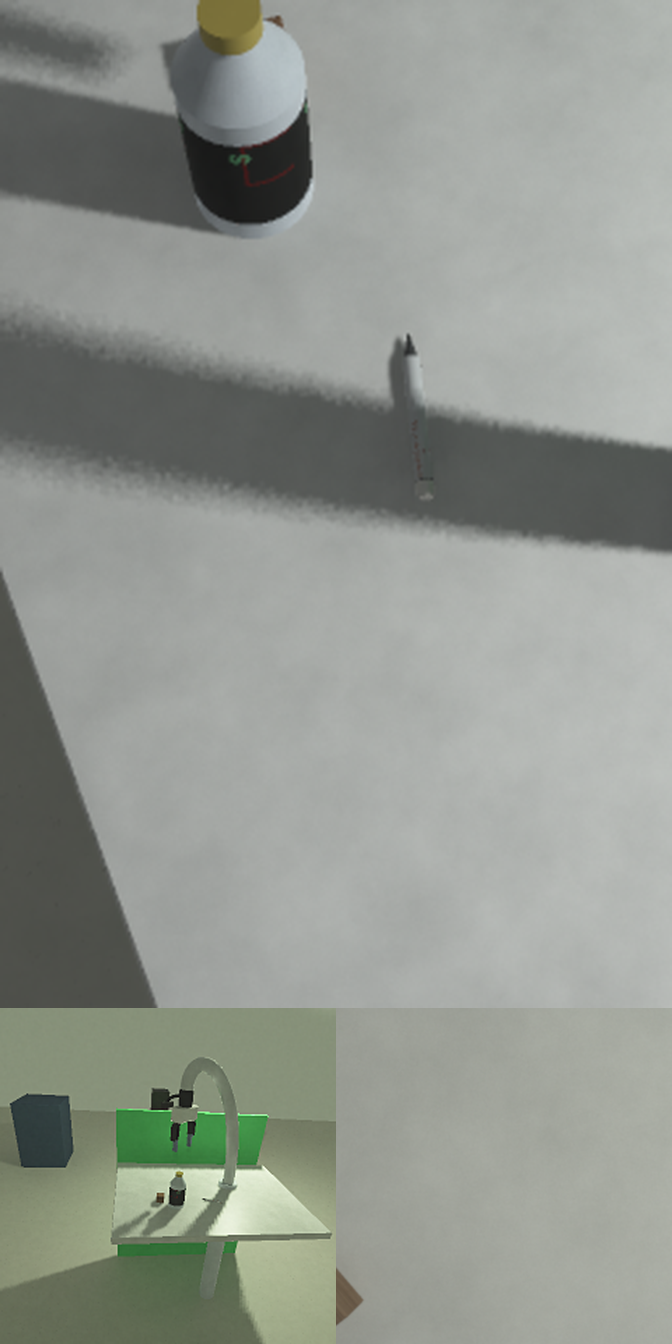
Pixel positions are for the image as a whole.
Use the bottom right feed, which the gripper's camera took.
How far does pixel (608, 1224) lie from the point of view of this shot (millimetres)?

358

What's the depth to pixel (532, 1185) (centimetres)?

35.8

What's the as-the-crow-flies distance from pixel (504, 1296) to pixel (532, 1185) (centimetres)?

6.8

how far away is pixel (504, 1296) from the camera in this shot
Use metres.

0.366

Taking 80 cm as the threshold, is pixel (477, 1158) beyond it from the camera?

No

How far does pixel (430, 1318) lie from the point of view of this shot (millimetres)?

369

